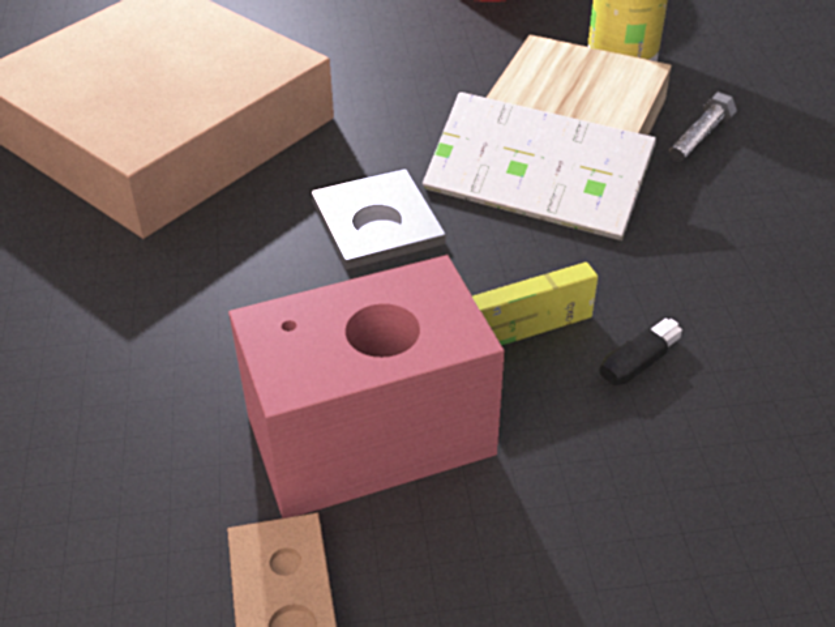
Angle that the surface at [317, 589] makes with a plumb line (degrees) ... 90°
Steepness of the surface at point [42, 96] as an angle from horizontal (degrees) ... 0°
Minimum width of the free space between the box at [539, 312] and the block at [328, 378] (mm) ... 4 millimetres
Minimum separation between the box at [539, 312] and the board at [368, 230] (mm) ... 80 millimetres
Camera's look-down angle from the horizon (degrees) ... 45°
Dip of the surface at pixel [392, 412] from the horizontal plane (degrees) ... 90°
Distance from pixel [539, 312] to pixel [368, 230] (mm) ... 136 millimetres
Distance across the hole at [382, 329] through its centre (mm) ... 36 millimetres
